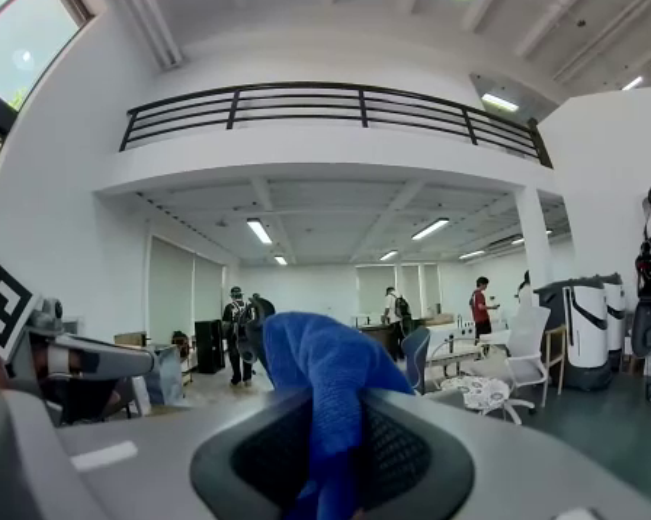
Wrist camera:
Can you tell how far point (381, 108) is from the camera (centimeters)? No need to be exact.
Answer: I'd say 237 centimeters.
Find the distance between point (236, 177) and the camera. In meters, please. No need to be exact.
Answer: That's 2.51 meters.
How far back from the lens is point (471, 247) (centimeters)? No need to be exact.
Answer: About 514 centimeters from the camera.
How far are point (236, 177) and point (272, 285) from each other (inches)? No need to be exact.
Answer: About 146 inches, straight-line.
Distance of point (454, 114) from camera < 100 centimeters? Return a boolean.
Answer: false
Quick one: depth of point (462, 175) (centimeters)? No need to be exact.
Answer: It's about 209 centimeters away.
